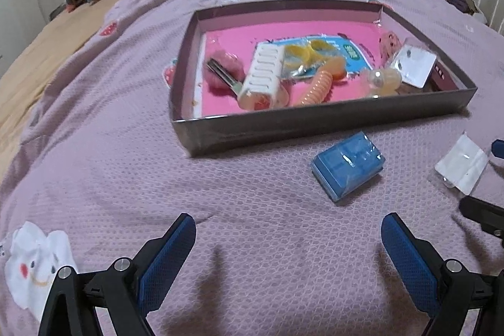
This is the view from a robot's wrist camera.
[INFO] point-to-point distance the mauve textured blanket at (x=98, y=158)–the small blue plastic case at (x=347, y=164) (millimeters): 215
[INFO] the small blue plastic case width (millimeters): 33
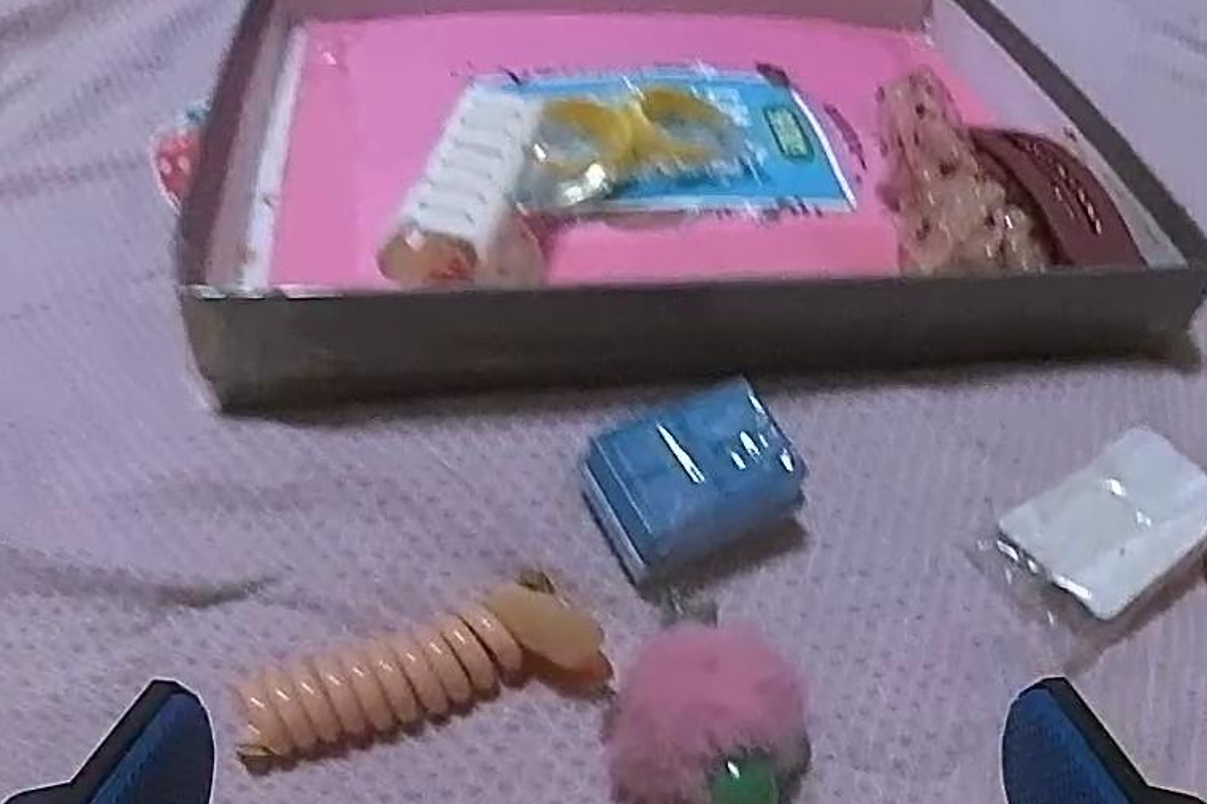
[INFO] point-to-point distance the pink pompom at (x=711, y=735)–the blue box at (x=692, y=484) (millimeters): 62
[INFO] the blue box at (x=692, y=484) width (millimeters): 46
